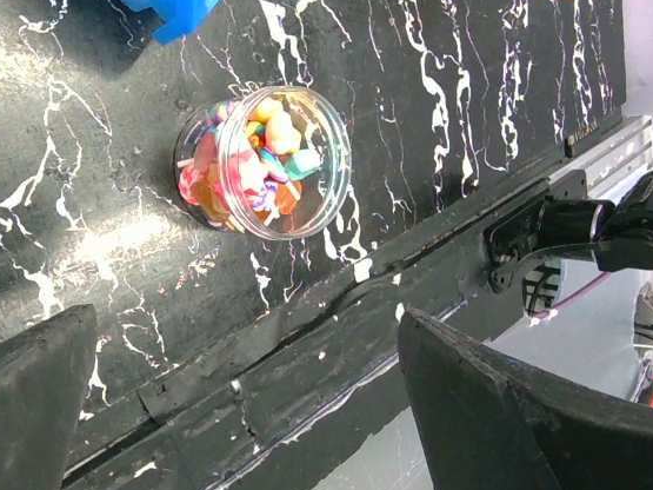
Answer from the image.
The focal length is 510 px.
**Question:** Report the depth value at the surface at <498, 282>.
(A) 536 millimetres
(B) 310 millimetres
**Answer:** (A)

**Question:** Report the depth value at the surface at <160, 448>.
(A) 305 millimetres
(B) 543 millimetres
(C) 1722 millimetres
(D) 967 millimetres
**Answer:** (A)

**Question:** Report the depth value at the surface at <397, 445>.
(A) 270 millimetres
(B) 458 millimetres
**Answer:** (B)

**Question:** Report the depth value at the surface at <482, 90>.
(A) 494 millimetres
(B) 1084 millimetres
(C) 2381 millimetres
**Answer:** (A)

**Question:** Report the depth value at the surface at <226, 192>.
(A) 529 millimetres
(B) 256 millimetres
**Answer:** (B)

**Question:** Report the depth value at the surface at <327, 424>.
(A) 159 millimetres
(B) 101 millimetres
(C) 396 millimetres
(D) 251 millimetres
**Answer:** (C)

